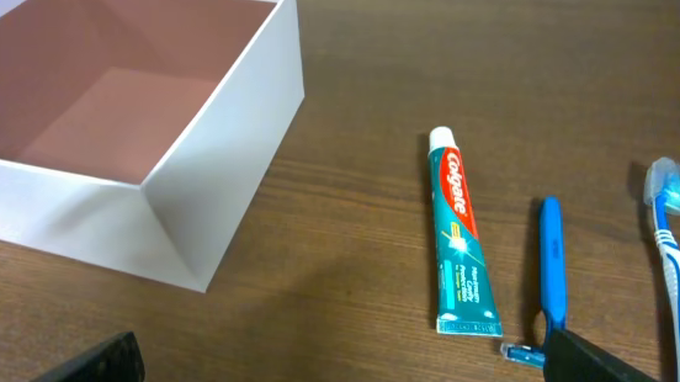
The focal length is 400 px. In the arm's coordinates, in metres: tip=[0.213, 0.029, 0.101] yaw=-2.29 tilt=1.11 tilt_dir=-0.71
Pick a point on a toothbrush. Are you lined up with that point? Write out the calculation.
Toothbrush: at (669, 196)
Spot straight below the gripper: below the picture
Error right in the picture ≈ 0.210 m
Error up in the picture ≈ 0.133 m
Picture right, in the arm's axes = (cos(yaw), sin(yaw)) = (cos(-2.29), sin(-2.29)) = (-0.659, -0.752)
Picture up, in the arm's axes = (-sin(yaw), cos(yaw)) = (0.752, -0.659)
Move = error right · picture right + error up · picture up = 0.210 · (-0.659, -0.752) + 0.133 · (0.752, -0.659) = (-0.038, -0.246) m
Goal = tip + move = (0.213, 0.029) + (-0.038, -0.246) = (0.175, -0.217) m
Distance to move = √((-0.038)² + (-0.246)²) = 0.249 m
Lined up (within 0.02 m)? 0.249 ≥ 0.02, so no
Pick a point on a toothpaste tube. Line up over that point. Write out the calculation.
Toothpaste tube: at (466, 309)
Spot straight below the gripper: below the picture
Error right in the picture ≈ 0.068 m
Error up in the picture ≈ 0.059 m
Picture right, in the arm's axes = (cos(yaw), sin(yaw)) = (cos(-2.29), sin(-2.29)) = (-0.659, -0.752)
Picture up, in the arm's axes = (-sin(yaw), cos(yaw)) = (0.752, -0.659)
Move = error right · picture right + error up · picture up = 0.068 · (-0.659, -0.752) + 0.059 · (0.752, -0.659) = (0.000, -0.090) m
Goal = tip + move = (0.213, 0.029) + (0.000, -0.090) = (0.213, -0.061) m
Distance to move = √(0.000² + (-0.090)²) = 0.090 m
Already lined up (within 0.02 m)? 0.090 ≥ 0.02, so no
